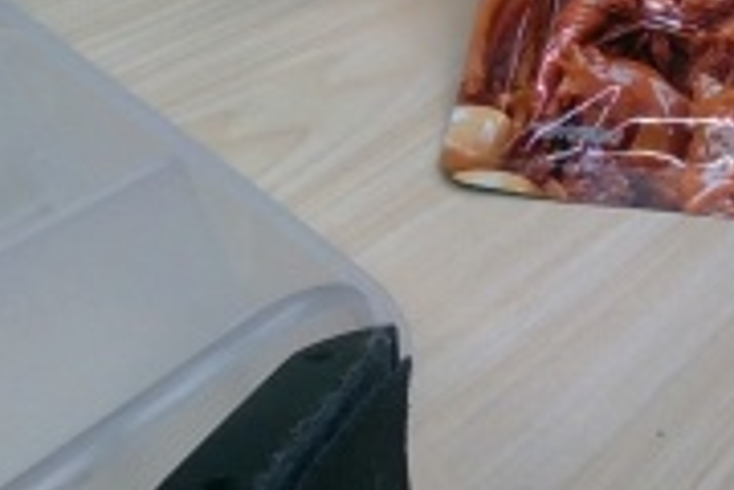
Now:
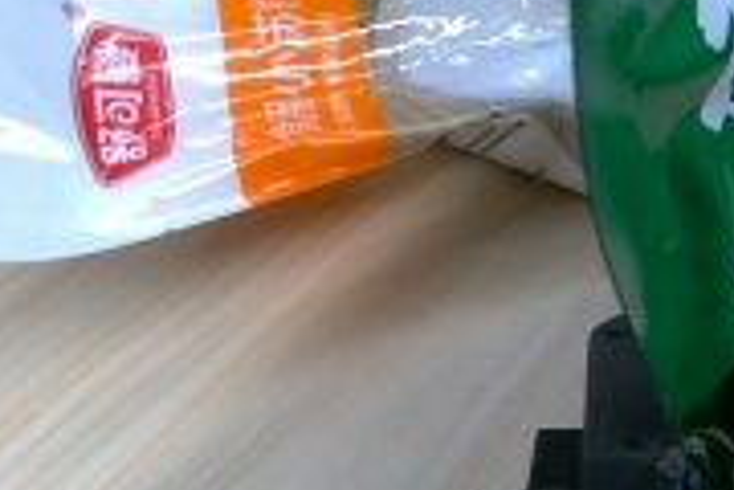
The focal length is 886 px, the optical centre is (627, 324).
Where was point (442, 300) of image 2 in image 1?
out of view
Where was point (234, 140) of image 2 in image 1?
out of view
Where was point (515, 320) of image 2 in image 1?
out of view
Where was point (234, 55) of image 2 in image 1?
out of view
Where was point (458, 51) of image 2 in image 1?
out of view
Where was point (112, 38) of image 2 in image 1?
out of view
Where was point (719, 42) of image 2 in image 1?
out of view
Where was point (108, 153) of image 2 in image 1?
out of view
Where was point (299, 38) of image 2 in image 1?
out of view
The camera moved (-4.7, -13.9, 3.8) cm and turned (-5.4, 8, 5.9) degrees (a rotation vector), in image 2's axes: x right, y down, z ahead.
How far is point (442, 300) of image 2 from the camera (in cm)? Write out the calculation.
Same point in image 1: out of view, so can't triangulate
Depth: about 25.0 cm
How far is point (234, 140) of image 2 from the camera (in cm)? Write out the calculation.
Same point in image 1: out of view, so can't triangulate
Depth: about 21.8 cm
